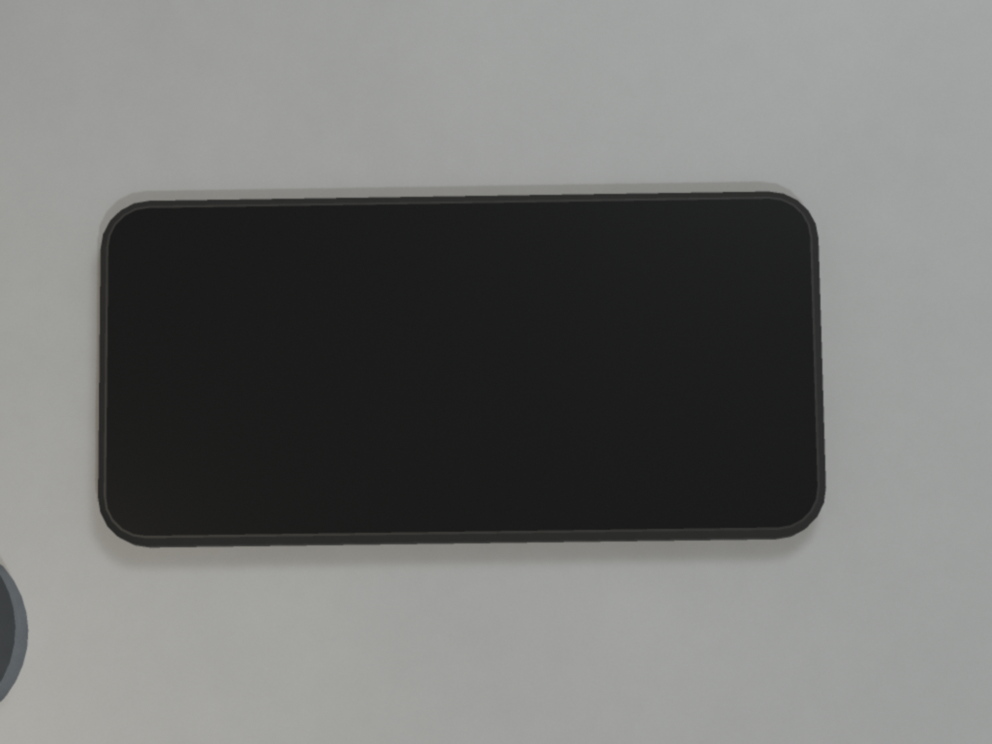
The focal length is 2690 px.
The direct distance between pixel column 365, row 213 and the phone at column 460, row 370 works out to 40 millimetres.
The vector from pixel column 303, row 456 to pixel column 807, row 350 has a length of 110 millimetres.
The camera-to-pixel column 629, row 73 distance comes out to 594 millimetres.
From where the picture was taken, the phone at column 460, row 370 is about 576 millimetres away.
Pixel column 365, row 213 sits 582 millimetres from the camera.
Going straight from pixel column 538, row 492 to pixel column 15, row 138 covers 141 millimetres.
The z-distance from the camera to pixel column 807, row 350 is 576 millimetres.
